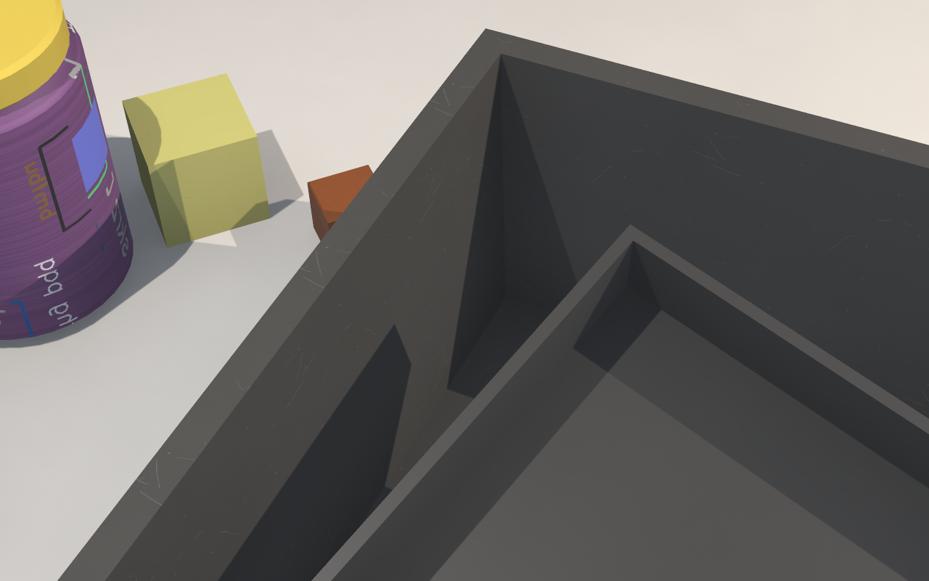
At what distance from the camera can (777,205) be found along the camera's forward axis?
19.96 inches

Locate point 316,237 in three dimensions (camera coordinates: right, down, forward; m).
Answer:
(-0.060, -0.022, 0.632)

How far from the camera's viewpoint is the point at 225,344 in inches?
23.30

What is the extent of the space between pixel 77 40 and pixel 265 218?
0.383 feet

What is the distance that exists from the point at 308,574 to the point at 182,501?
10.6 centimetres

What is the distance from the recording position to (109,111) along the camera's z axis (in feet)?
2.272

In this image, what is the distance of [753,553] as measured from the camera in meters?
0.437

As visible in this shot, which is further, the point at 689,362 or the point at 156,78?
the point at 156,78

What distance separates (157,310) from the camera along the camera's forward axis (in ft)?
1.987

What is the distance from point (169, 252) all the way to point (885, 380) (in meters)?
0.284

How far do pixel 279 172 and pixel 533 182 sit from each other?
0.151 meters

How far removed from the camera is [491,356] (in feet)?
1.900

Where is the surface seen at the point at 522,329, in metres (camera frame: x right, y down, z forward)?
(0.022, 0.015, 0.588)

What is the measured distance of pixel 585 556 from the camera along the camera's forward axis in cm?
43.7

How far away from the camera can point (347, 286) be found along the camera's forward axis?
18.00 inches

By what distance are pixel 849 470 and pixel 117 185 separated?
0.302 metres

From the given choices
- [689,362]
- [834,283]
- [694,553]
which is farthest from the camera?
[834,283]

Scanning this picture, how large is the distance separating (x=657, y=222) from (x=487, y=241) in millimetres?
64

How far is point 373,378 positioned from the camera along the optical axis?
49.9 centimetres

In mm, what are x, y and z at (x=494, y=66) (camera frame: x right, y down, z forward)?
(10, -74, 515)

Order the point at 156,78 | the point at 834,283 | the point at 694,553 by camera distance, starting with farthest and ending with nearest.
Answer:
the point at 156,78 → the point at 834,283 → the point at 694,553

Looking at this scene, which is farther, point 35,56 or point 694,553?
point 35,56

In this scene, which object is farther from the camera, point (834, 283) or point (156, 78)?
point (156, 78)
